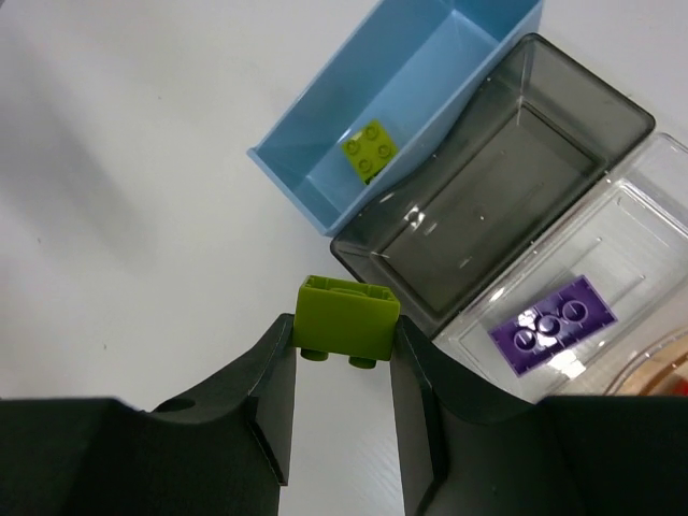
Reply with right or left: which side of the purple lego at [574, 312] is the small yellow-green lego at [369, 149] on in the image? left
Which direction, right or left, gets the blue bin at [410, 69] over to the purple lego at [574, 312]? right
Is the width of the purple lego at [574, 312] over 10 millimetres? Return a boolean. True
